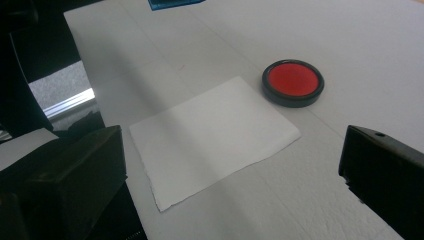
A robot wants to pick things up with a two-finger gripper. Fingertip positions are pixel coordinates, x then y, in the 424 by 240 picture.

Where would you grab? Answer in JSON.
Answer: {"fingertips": [[253, 76], [331, 93]]}

